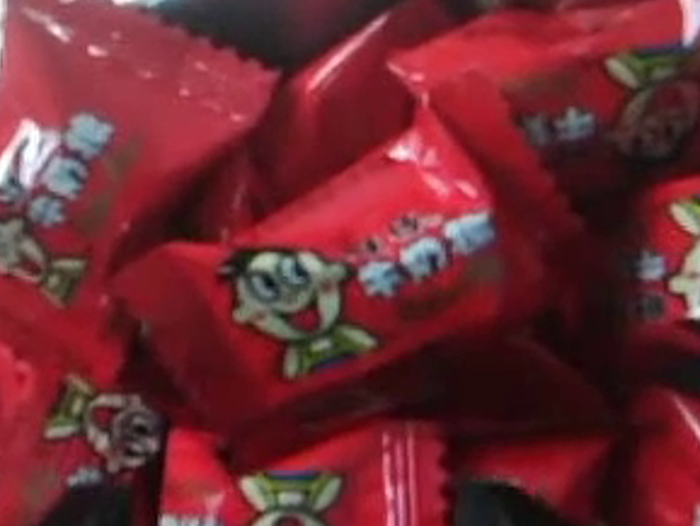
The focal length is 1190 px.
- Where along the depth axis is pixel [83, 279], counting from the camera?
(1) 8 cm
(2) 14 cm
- (2) 14 cm
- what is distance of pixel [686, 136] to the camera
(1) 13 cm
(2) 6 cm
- (1) 13 cm
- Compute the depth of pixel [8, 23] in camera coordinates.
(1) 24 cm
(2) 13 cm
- (2) 13 cm
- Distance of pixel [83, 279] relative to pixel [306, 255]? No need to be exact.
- 3 cm.
